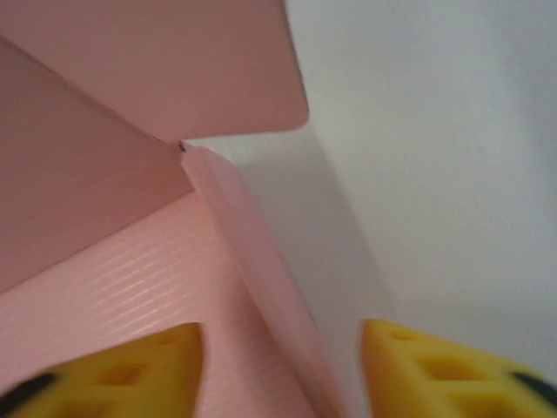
Estimate how far the paper box @ [104, 260] lies from the spot at [444, 26] in the physical scene. I need it in inches. Round it. Don't guess: give skip if it isn't shown.

6

